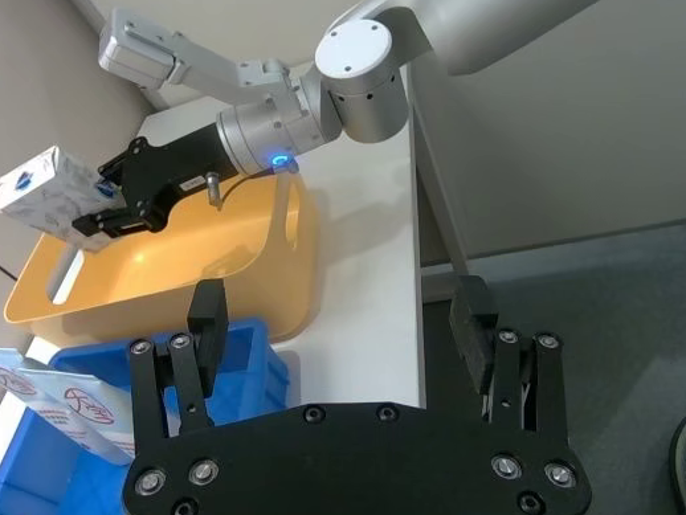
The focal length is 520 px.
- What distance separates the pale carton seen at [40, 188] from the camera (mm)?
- roughly 374 mm
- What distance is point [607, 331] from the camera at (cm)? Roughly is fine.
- roughly 120 cm
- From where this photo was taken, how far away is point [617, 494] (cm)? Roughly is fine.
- roughly 98 cm
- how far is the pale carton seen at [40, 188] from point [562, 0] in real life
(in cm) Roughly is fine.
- roughly 39 cm
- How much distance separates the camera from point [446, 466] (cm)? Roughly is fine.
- roughly 11 cm
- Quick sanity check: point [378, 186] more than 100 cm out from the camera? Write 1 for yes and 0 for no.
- 0
